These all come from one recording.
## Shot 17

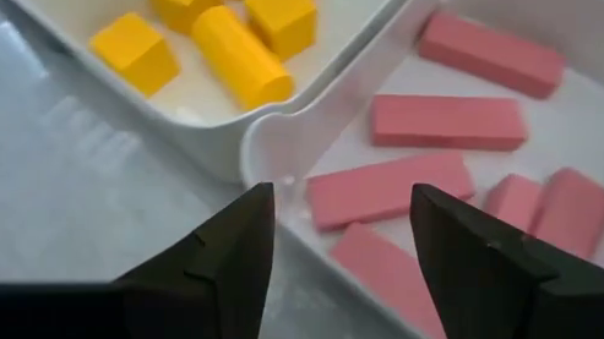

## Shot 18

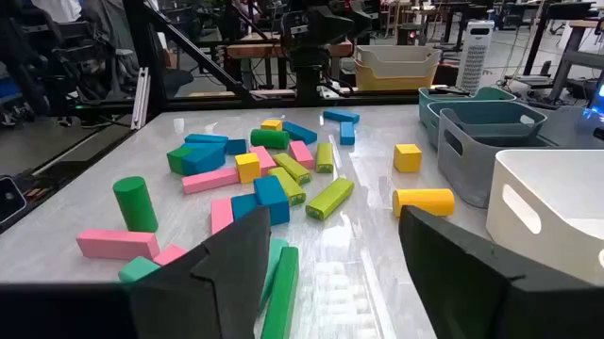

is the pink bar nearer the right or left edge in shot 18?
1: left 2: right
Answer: 1
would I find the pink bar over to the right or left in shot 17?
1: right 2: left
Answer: 1
